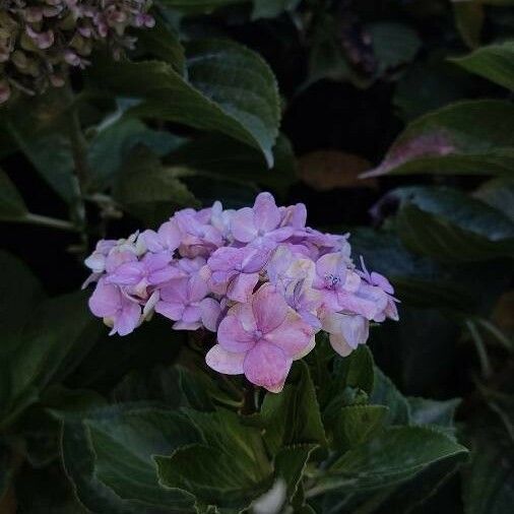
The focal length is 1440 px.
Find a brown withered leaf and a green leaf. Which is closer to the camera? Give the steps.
Brown withered leaf: at (333, 170), depth ≈ 91.8 cm
Green leaf: at (206, 92), depth ≈ 72.9 cm
Comparison: 72.9 < 91.8
Closer: green leaf
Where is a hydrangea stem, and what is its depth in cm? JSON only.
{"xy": [78, 164], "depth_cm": 77.3}
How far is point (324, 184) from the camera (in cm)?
90.4
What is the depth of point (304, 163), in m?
0.93
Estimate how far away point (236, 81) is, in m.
0.73
